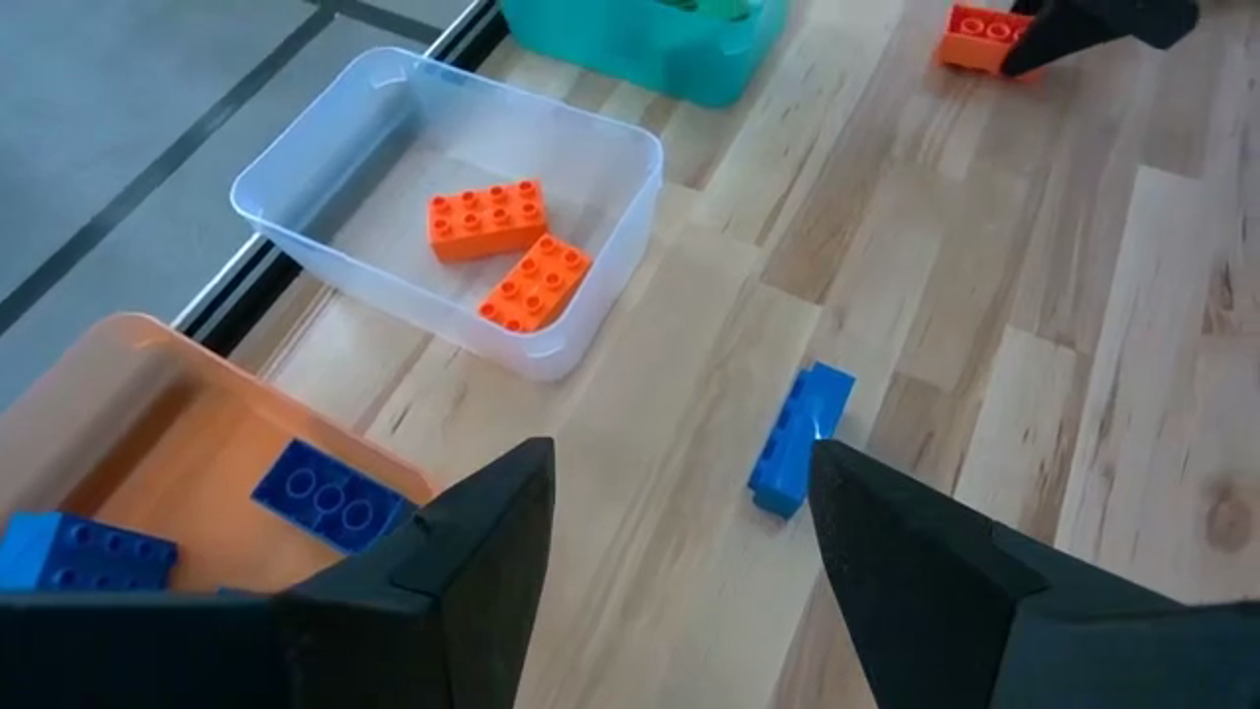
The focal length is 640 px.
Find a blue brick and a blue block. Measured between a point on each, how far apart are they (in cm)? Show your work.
Blue brick: at (812, 412), depth ≈ 28.0 cm
Blue block: at (312, 489), depth ≈ 28.3 cm
Difference in the image plane ≈ 22.4 cm
Depth difference = 28.3 − 28.0 = 0.3 cm
Total distance = √(difference in the image plane² + depth difference²) = √(22.4² + 0.3²) = 22.4 cm
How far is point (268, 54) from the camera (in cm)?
173.9
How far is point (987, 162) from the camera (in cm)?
37.7
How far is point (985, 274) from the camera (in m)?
0.34
